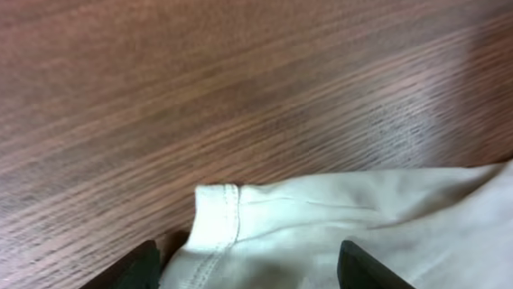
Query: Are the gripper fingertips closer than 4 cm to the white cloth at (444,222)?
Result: No.
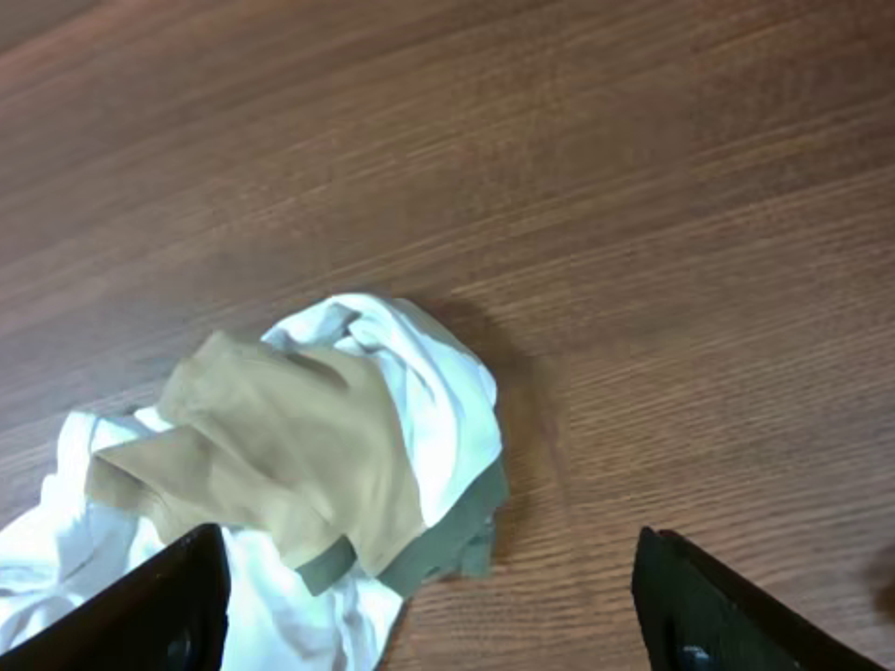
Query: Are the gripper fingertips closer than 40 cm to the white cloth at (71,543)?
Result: Yes.
